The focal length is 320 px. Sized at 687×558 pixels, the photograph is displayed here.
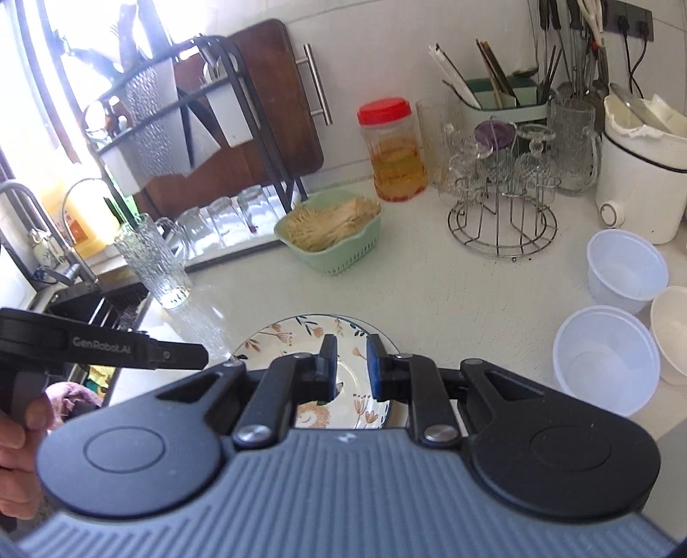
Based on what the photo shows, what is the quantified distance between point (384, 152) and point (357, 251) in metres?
0.190

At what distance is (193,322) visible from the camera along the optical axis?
1.468 ft

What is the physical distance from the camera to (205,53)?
35.9 centimetres

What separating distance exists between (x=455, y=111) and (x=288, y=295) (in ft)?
1.288

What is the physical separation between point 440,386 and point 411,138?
491 millimetres

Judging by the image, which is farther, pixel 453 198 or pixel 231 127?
pixel 453 198

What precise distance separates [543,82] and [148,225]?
718 mm

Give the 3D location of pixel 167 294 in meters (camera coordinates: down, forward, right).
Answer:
(0.052, 0.477, -0.307)

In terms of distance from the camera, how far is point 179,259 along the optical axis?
0.544 metres

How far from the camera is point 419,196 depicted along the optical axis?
542 millimetres

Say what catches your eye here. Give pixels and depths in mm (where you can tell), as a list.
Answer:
- sink (99, 305): 611 mm
- white cooker (643, 172)

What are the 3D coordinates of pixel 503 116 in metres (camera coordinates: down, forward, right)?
(-0.236, 0.428, 0.249)

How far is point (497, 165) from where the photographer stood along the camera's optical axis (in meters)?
0.395

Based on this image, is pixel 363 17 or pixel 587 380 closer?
pixel 587 380

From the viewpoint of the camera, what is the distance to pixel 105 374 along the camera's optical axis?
495 mm

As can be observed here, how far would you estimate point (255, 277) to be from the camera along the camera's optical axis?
489 mm

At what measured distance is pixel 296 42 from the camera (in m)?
0.449

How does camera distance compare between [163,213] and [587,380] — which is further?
[163,213]
